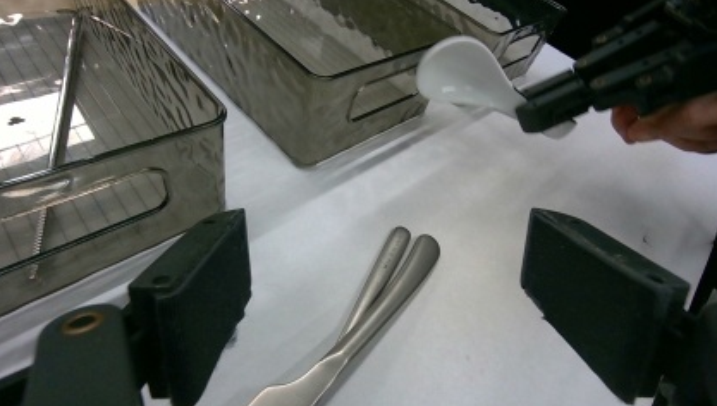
the spot at [451, 83] distance from viewpoint: 0.245 meters.
camera-nearest of the spot at [578, 264] and the spot at [671, 23]: The spot at [578, 264].
the spot at [569, 229] depth value: 0.082 meters.
lens-to-spot at [590, 126] distance: 0.407 meters.
the spot at [585, 393] distance from lens: 0.210 meters.
the spot at [102, 295] distance to camera: 0.183 meters.
point-to-point distance the spot at [102, 295]–the spot at [585, 393]: 0.265 meters.
point-to-point distance the spot at [569, 229]–the spot at [451, 83]: 0.184 meters.
